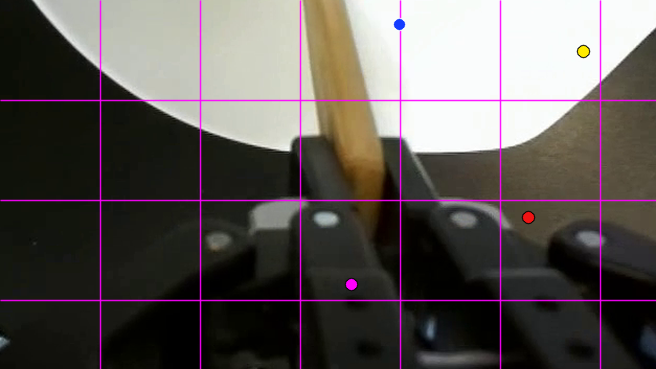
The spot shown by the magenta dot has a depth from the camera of 106 millimetres.
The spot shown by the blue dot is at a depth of 367 millimetres.
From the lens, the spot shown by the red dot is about 632 millimetres away.
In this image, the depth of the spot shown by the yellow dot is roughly 325 millimetres.
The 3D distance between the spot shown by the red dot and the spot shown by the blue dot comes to 308 millimetres.
